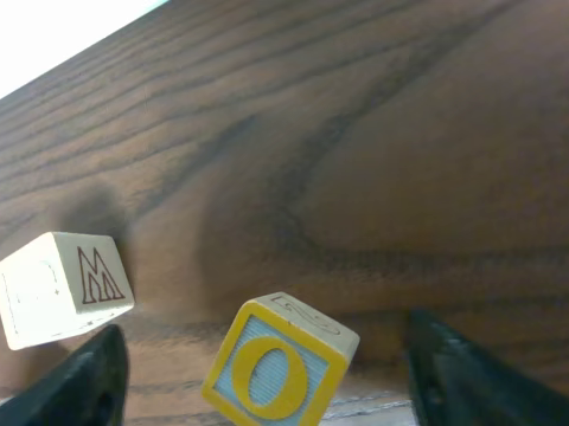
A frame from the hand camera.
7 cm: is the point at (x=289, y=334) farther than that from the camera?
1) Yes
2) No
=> 1
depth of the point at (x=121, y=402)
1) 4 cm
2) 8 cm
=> 2
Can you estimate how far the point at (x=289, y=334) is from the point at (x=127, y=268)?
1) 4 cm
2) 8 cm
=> 2
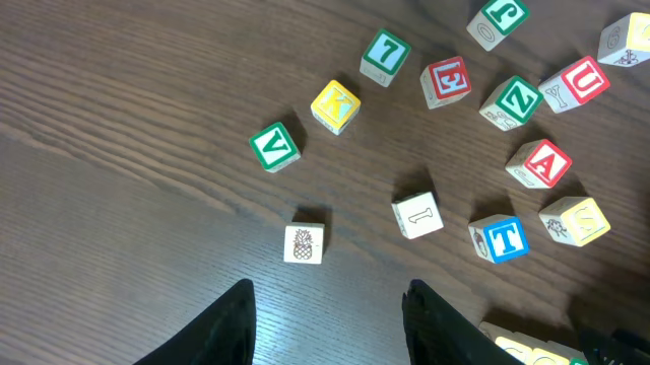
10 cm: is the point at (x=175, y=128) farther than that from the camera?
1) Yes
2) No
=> 1
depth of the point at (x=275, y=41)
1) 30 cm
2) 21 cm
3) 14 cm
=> 1
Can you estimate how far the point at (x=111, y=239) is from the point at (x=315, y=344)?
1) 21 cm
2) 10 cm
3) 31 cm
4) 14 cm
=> 1
